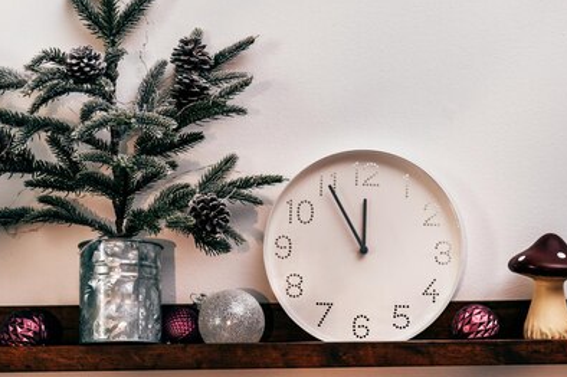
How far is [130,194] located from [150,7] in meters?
0.31

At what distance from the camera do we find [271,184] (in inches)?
76.0

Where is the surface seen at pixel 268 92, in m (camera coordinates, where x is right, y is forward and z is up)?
(-0.02, 1.98, 0.15)

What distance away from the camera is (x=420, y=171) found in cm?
191

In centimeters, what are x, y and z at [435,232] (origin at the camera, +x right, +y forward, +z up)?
(23, 190, -7)

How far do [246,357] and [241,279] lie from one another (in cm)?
21

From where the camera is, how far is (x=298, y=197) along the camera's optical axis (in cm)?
192

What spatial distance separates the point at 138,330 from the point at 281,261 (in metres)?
0.25

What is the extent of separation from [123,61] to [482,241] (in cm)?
63

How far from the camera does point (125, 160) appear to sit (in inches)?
71.8

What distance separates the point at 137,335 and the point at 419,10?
0.67 meters

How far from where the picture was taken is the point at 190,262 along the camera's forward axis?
6.42 feet

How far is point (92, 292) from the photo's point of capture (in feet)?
5.92

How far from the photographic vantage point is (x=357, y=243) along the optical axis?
1.90m

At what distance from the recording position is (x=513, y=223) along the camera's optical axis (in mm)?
1940

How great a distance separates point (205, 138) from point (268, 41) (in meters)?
0.18

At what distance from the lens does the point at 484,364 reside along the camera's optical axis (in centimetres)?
174

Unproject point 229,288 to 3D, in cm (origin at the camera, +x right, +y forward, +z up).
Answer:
(-8, 195, -15)
